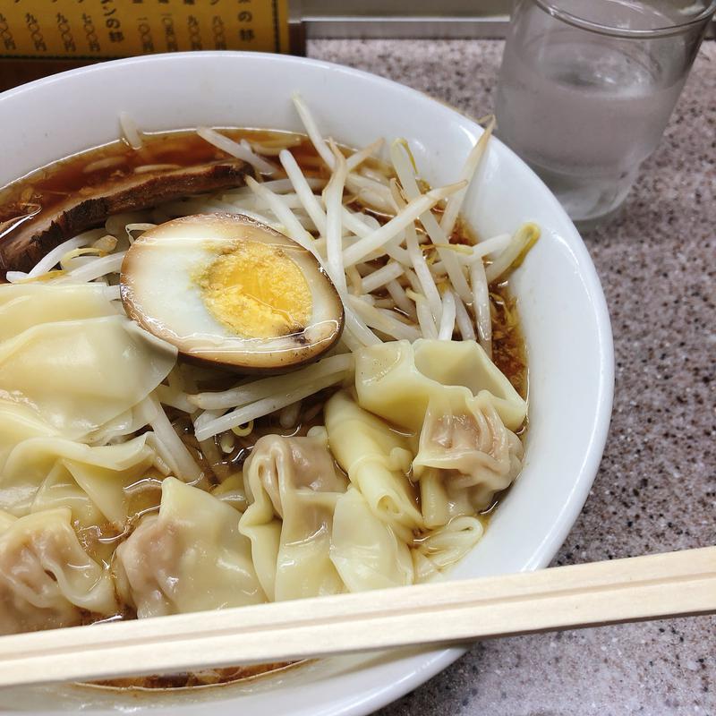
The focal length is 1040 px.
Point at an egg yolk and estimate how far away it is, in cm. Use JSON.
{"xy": [257, 291], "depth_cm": 25.1}
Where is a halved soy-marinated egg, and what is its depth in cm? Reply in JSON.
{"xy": [232, 293], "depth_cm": 25.0}
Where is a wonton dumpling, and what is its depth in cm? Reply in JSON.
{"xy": [427, 378], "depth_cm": 24.5}
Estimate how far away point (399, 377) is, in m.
0.243
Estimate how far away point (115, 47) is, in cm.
31.2
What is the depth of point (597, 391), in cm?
22.9
